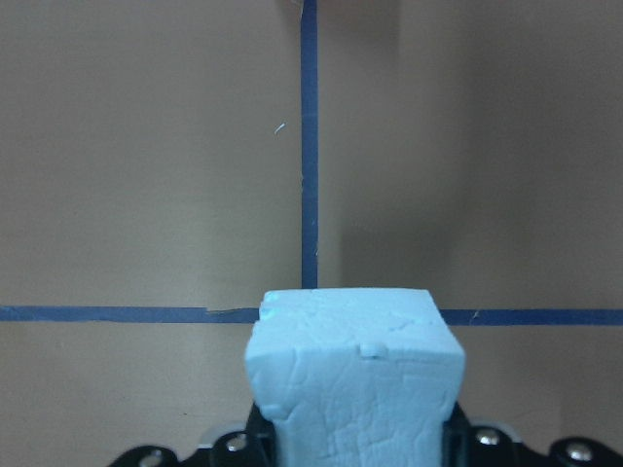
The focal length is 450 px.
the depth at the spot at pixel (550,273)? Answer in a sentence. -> I'd estimate 270 mm.
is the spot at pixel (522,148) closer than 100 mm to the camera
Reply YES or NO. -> NO
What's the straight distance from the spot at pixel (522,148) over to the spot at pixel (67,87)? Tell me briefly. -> Roughly 274 mm in a straight line.
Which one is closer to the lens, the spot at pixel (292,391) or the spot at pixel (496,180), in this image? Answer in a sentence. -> It's the spot at pixel (292,391).
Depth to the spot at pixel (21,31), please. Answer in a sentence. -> The spot at pixel (21,31) sits about 272 mm away.
